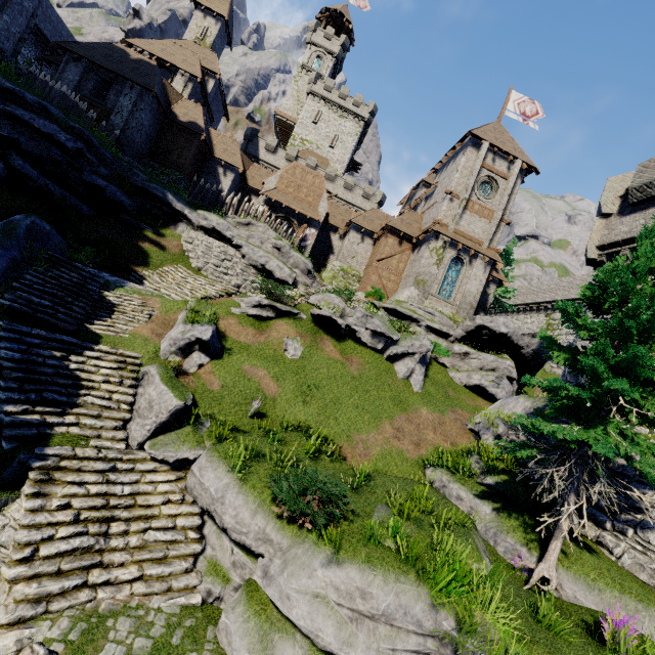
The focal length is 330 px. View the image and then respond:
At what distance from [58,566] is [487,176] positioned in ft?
113

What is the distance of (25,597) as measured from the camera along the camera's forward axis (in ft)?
20.2

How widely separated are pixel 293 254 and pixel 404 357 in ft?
36.8

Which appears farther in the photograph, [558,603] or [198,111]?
[198,111]

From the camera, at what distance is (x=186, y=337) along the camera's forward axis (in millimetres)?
12891

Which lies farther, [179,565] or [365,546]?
[179,565]

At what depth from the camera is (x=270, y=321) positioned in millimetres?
16828

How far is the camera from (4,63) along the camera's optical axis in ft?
50.2

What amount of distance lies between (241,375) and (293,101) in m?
56.7

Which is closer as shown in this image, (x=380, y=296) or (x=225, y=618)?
(x=225, y=618)

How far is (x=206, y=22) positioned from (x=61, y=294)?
4032cm

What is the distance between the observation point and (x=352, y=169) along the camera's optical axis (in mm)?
59375

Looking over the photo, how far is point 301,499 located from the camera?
7.42 meters

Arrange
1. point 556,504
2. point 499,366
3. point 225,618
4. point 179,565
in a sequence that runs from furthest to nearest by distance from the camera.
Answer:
point 499,366 → point 556,504 → point 179,565 → point 225,618

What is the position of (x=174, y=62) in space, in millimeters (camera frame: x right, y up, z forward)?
(-13884, 24007, 29719)

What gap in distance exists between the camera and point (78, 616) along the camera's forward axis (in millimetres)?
6324

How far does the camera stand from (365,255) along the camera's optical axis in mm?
32750

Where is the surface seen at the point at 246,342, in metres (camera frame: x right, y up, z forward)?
(-3.82, -0.70, 15.39)

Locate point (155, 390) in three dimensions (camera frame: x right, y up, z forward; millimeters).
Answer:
(-5656, -2065, 10742)

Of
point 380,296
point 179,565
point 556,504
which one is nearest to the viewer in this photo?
point 179,565

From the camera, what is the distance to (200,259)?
2188 centimetres

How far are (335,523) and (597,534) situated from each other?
862 centimetres

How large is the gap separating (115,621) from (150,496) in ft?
9.00
